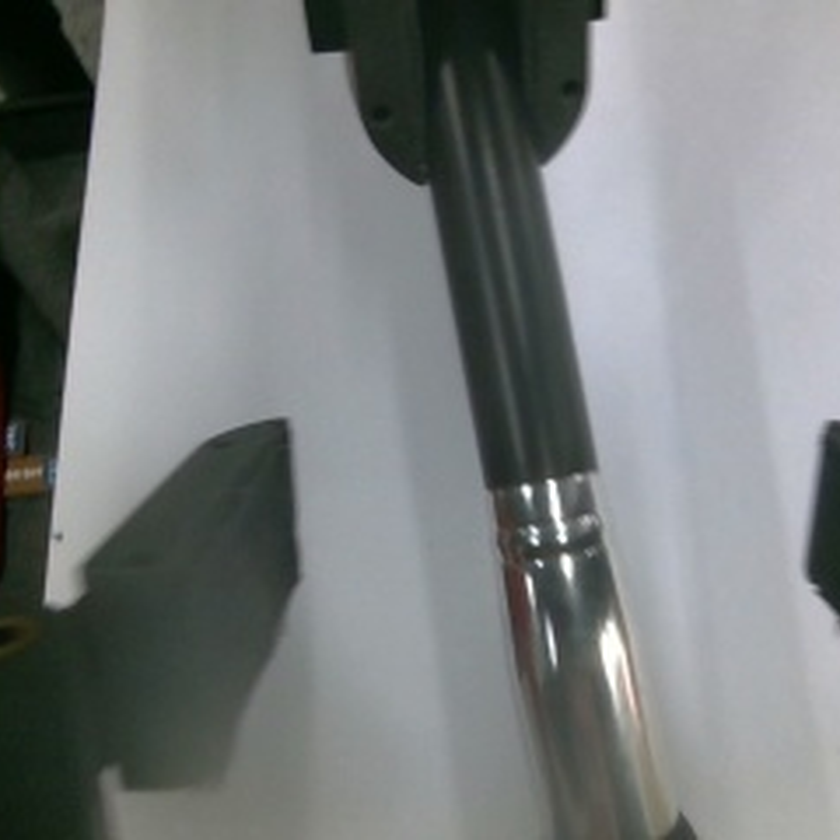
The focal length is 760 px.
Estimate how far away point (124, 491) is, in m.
0.183
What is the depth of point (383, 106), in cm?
10.9
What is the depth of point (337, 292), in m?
0.189
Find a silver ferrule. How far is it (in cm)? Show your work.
Position in the image: (572, 635)
Edge pixels: (521, 677), (630, 652)
Size in pixels = sqrt((630 - 521)^2 + (677 - 652)^2) = 112 px
Actual size: about 1.5 cm
Depth = focal length * actual size / size in pixels = 760 * 1.5 / 112 = 10.2 cm
